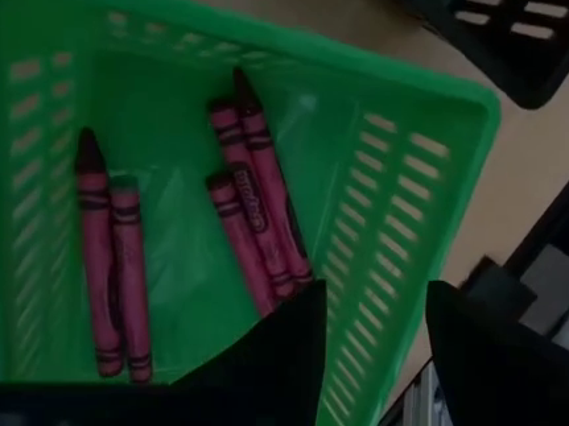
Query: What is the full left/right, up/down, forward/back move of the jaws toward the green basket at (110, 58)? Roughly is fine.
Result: Should be 75 millimeters left, 59 millimeters up and 32 millimeters forward.
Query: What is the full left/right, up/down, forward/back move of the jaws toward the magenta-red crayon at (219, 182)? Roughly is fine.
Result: Should be 51 millimeters left, 20 millimeters up and 42 millimeters forward.
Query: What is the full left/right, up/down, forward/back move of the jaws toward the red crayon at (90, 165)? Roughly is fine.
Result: Should be 83 millimeters left, 30 millimeters up and 25 millimeters forward.
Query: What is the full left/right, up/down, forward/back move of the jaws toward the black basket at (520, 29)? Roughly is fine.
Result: Should be 47 millimeters right, 68 millimeters up and 53 millimeters forward.
